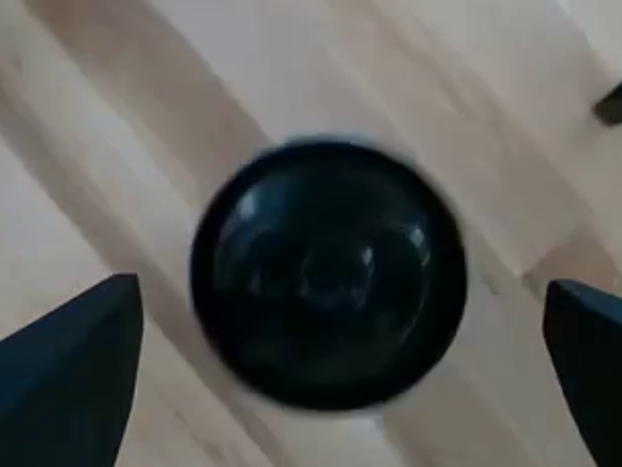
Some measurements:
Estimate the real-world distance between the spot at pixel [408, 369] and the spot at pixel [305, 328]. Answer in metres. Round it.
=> I get 0.02 metres.
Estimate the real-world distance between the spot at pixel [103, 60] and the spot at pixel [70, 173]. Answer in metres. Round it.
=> I get 0.05 metres.
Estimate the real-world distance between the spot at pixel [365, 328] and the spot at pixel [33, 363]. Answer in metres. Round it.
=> I get 0.07 metres.
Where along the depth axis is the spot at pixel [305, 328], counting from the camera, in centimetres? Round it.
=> I'd say 13 centimetres.
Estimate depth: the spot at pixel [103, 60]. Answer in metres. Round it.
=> Somewhere near 0.28 metres.
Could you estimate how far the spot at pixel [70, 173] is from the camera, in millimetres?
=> Approximately 282 millimetres.
